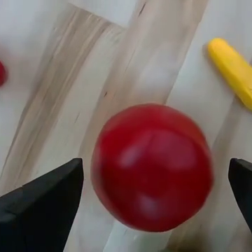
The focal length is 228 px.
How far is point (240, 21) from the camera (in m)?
0.151
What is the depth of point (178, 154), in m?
0.108
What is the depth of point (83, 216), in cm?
16.6
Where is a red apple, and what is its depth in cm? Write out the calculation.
Pixel: (152, 167)
Endpoints: (91, 168), (211, 168)
Apparent span = 211 − 91 = 120 px
Physical span ≈ 6.1 cm
Distance = focal length × physical span / apparent span = 228 × 6.1 / 120 = 11.6 cm
